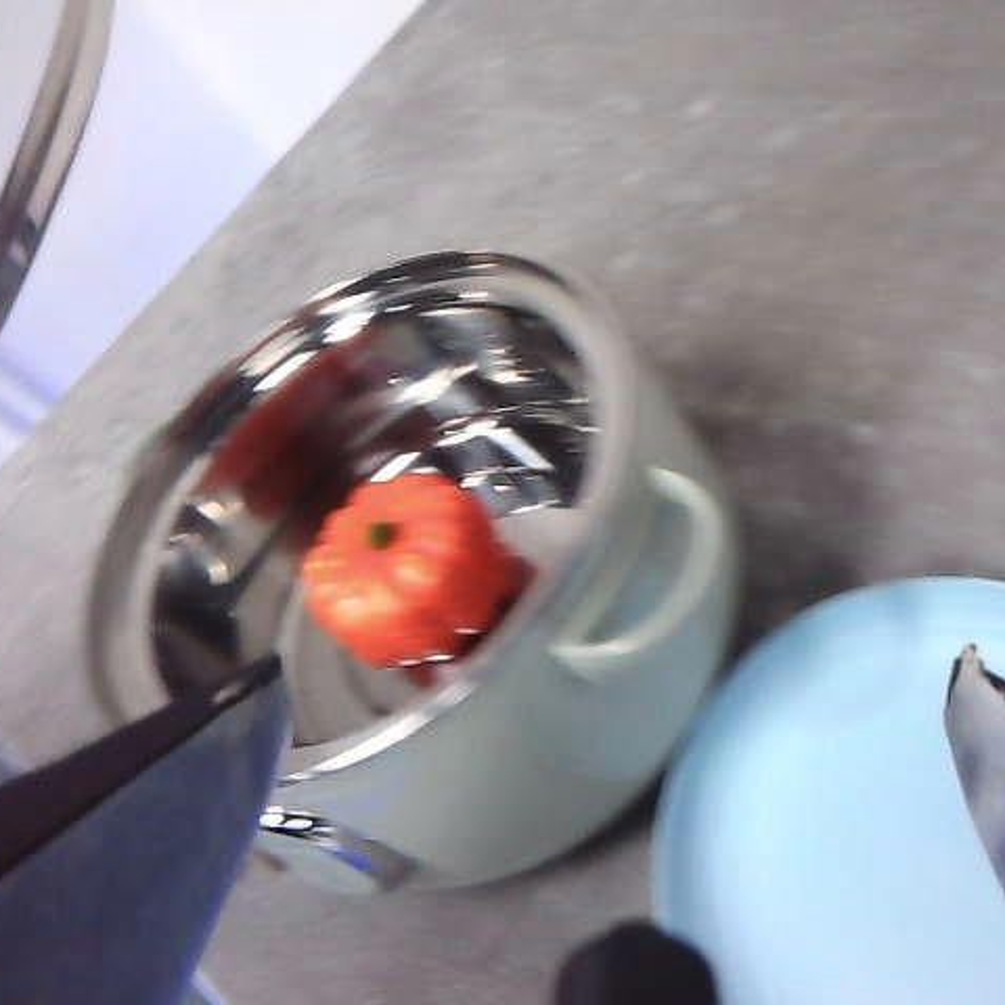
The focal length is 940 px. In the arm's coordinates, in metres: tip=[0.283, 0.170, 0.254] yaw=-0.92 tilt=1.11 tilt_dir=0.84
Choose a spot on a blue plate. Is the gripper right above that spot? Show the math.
Blue plate: pixel (825, 869)
Where the gripper would land: below the image
Gap right in the image ≈ -0.008 m
Gap up in the image ≈ 0.052 m
Image right, in the arm's axes = (cos(yaw), sin(yaw)) = (cos(-0.92), sin(-0.92)) = (0.606, -0.796)
Image up, in the arm's axes = (-sin(yaw), cos(yaw)) = (0.796, 0.606)
Move = gap right * image right + gap up * image up = -0.008 * (0.606, -0.796) + 0.052 * (0.796, 0.606) = (0.037, 0.038) m
Target = tip + move = (0.283, 0.170) + (0.037, 0.038) = (0.320, 0.208) m
Length of the move = sqrt(0.037^2 + 0.038^2) = 0.053 m
Lined up (within 0.02 m)? 0.053 >= 0.02, so no
